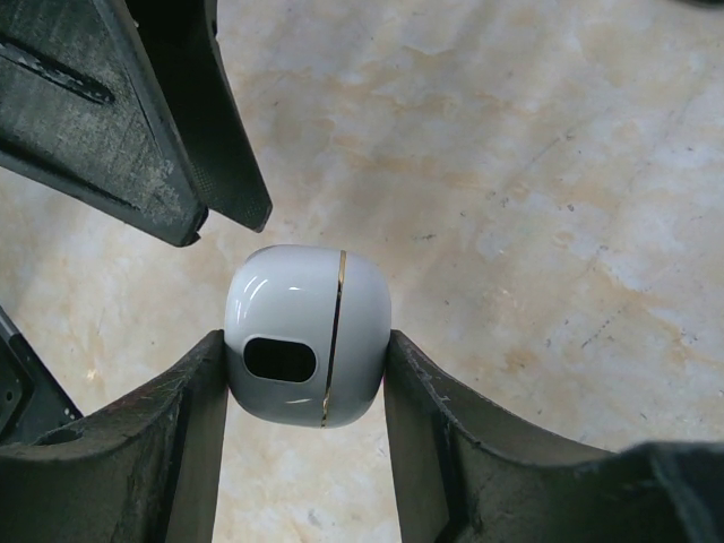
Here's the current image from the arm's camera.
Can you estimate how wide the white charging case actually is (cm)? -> 4.2 cm.
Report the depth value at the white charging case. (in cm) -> 12.1 cm.
